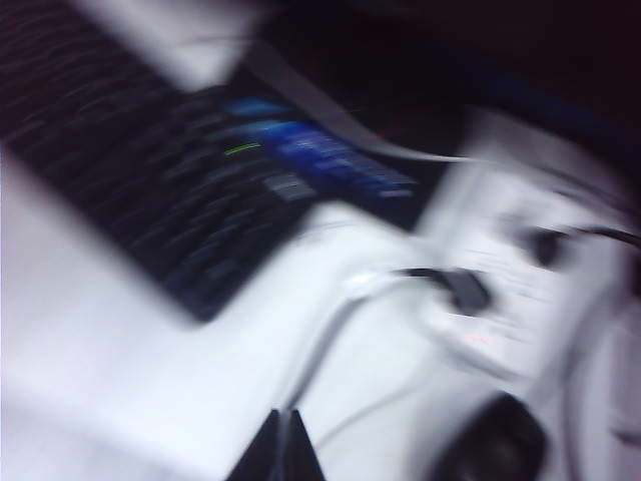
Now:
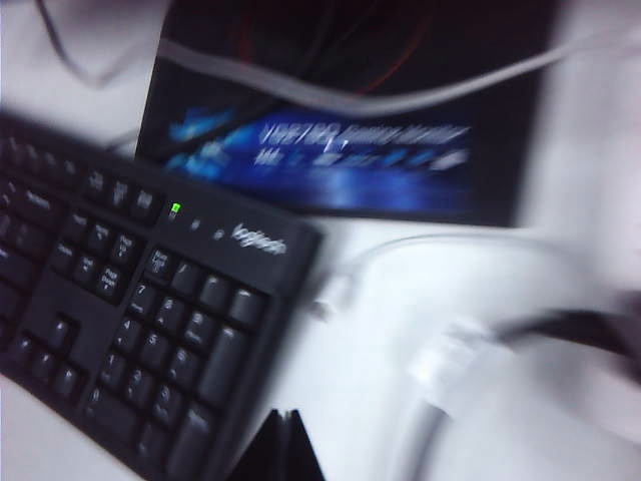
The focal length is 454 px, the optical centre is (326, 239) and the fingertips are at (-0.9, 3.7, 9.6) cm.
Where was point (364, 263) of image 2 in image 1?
[329, 227]
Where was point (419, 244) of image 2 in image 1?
[361, 228]
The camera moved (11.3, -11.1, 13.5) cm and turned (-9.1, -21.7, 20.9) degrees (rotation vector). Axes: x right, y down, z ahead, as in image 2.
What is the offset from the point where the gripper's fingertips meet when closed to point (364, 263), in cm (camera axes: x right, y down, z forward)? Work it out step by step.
In image 1: (329, 227)
Lens distortion: small
Corrected for the turn = (329, 227) rotated by (9.1, 21.7, -20.9) degrees = (489, 117)
Disparity in y = 117 - 263 = -146 px
Pixels from centre = 117 - 239 = -122 px
Depth = (focal length · move down - pixels from centre · move ahead) / disparity = (454 · (-11.1) - (-122) · 13.5) / (-146) = (-5039.4 - (-1647)) / (-146) = -3392.4 / (-146) = 23.2 cm
Right of the camera = (x - centre x) · depth / focal length = (364 - 326) · 23.2 / 454 = 1.9 cm
Down from the camera = (y - centre y) · depth / focal length = (263 - 239) · 23.2 / 454 = 1.2 cm
From the fingertips = (right, down, depth) - fingertips = (1.9, 1.2, 23.2) - (-0.9, 3.7, 9.6) = (2.8, -2.5, 13.6) cm
Between the fingers? no
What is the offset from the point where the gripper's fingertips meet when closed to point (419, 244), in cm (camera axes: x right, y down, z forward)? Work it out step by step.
In image 1: (361, 228)
Lens distortion: small
Corrected for the turn = (361, 228) rotated by (9.1, 21.7, -20.9) degrees = (526, 103)
Disparity in y = 103 - 244 = -141 px
Pixels from centre = 103 - 239 = -136 px
Depth = (focal length · move down - pixels from centre · move ahead) / disparity = (454 · (-11.1) - (-136) · 13.5) / (-141) = (-5039.4 - (-1836)) / (-141) = -3203.4 / (-141) = 22.7 cm
Right of the camera = (x - centre x) · depth / focal length = (419 - 326) · 22.7 / 454 = 4.6 cm
Down from the camera = (y - centre y) · depth / focal length = (244 - 239) · 22.7 / 454 = 0.2 cm
From the fingertips = (right, down, depth) - fingertips = (4.6, 0.2, 22.7) - (-0.9, 3.7, 9.6) = (5.5, -3.5, 13.1) cm
Between the fingers? no
